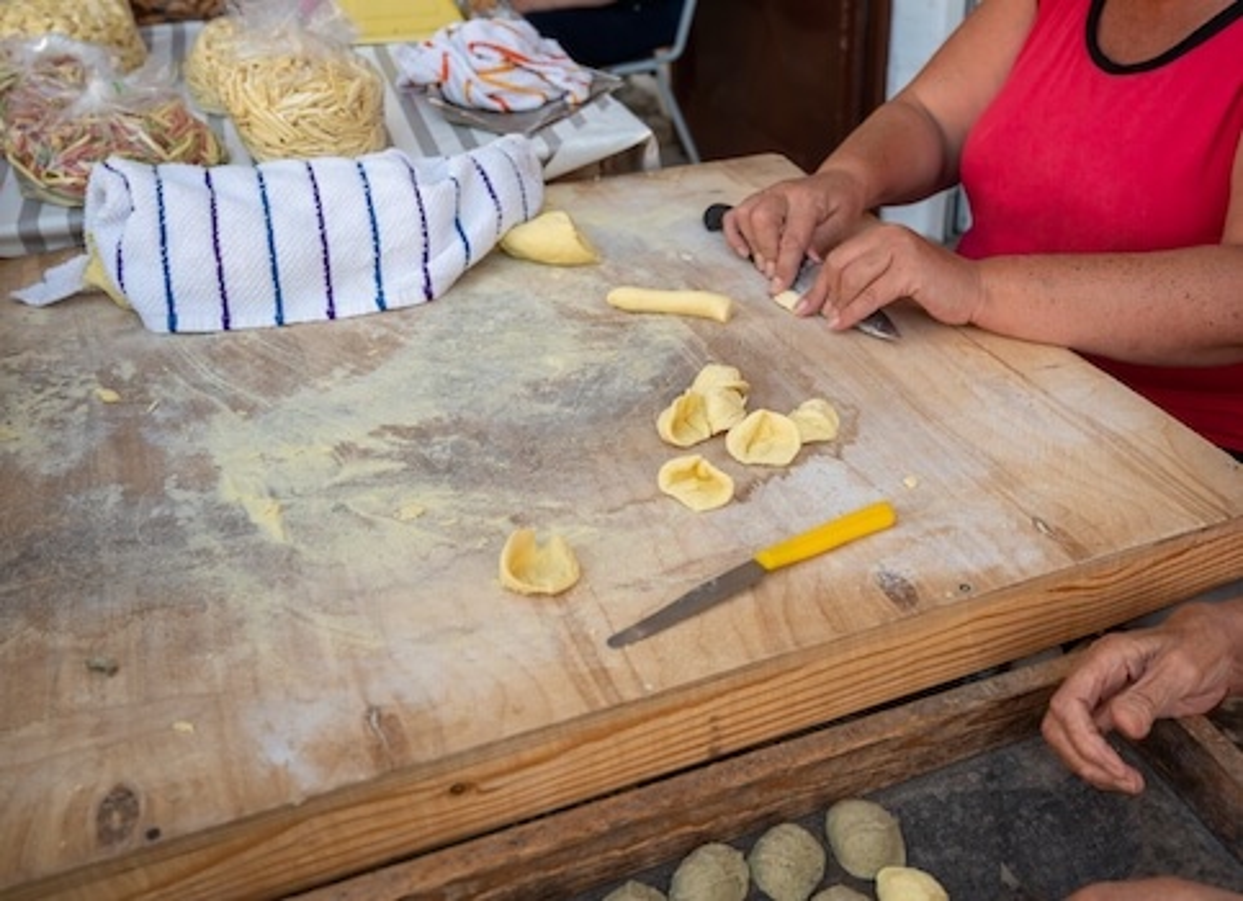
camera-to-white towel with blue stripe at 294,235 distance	142.7 centimeters
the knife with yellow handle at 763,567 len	19.4 centimeters
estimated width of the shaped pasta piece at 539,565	4.8 centimeters
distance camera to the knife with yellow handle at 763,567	116.5 centimeters
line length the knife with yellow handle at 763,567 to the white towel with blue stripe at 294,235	48.3 centimeters
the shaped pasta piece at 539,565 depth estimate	117.0 centimeters
